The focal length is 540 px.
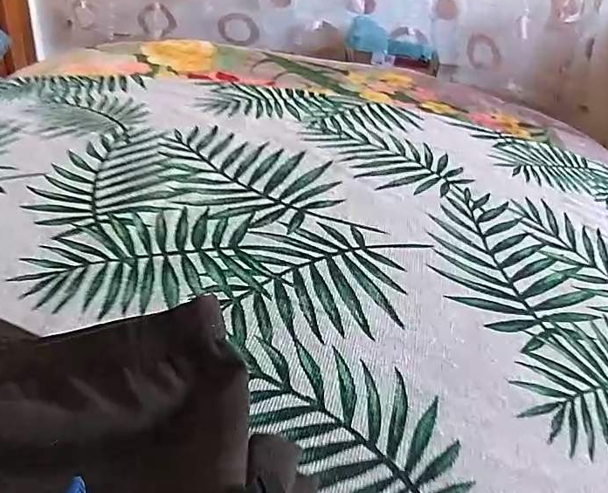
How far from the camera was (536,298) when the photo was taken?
0.811 ft

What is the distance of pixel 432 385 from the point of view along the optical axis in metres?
0.195

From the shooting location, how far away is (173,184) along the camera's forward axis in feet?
0.957

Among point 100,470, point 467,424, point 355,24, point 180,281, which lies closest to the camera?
point 100,470

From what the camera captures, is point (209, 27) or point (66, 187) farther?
point (209, 27)

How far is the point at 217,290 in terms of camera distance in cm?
22.5

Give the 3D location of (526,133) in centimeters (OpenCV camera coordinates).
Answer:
(52.5, -27.8, 124.5)

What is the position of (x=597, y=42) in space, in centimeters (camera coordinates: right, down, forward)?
(115.6, -81.7, 187.6)

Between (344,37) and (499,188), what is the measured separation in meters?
1.918

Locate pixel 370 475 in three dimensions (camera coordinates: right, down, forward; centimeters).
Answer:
(2.2, 6.7, 16.1)

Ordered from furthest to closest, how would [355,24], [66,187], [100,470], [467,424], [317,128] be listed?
1. [355,24]
2. [317,128]
3. [66,187]
4. [467,424]
5. [100,470]

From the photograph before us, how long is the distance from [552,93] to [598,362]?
82.72 inches

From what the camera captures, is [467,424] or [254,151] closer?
[467,424]

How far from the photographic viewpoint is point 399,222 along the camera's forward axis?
28.2cm

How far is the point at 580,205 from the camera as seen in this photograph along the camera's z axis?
33.7 cm

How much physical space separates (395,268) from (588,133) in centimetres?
216.3

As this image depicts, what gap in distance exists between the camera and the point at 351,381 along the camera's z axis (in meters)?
0.192

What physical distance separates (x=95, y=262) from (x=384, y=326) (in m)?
0.124

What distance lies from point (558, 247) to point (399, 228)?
0.093 metres

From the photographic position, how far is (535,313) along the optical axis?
0.239m

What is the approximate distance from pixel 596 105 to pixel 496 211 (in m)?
2.081

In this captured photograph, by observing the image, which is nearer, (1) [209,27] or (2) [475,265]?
(2) [475,265]

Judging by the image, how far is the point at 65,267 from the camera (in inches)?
9.07
